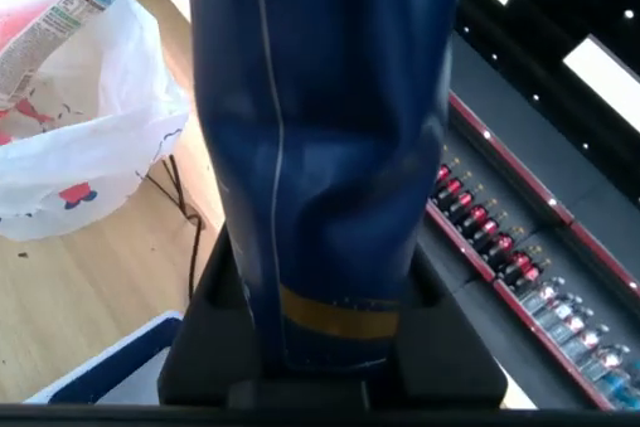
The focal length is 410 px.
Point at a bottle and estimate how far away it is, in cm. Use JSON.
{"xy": [586, 340], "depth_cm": 228.7}
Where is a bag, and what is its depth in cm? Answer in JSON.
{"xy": [29, 179], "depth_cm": 20.8}
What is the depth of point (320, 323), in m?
0.063
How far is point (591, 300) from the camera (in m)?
2.363
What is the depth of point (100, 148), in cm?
24.7
